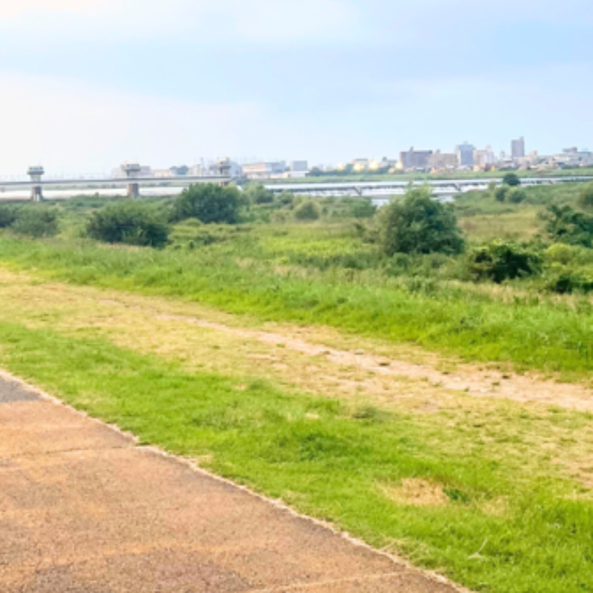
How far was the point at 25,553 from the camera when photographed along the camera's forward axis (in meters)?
6.03

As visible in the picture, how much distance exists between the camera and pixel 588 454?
9.12 meters

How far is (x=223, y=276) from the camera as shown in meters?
22.9

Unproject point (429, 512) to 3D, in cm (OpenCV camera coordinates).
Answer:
(85, 141, 704)

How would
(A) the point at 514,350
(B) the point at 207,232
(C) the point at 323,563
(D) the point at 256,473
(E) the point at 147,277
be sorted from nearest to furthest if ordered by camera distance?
(C) the point at 323,563
(D) the point at 256,473
(A) the point at 514,350
(E) the point at 147,277
(B) the point at 207,232

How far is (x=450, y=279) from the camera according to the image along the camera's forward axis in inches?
1039

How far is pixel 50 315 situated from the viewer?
714 inches

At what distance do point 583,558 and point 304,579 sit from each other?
1638mm

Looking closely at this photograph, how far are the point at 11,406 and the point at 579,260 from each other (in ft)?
81.6

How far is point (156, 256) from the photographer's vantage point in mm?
29721

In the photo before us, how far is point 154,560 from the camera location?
19.7ft

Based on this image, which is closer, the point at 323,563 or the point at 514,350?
the point at 323,563

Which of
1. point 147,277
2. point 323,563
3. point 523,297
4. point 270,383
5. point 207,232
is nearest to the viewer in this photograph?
point 323,563

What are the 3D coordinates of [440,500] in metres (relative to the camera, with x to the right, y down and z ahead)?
(0.97, 1.40, 7.43)

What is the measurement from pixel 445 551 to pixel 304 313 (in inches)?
464

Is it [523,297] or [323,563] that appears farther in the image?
[523,297]

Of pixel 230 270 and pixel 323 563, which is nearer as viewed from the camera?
pixel 323 563

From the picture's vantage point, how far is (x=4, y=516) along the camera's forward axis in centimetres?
671

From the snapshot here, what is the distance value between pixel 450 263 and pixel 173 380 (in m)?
20.6

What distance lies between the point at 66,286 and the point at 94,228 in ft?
98.1

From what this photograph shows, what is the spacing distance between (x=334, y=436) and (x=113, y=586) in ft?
12.0

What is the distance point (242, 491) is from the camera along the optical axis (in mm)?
7450

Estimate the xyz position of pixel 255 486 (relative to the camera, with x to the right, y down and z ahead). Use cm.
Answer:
(-30, 136, 757)
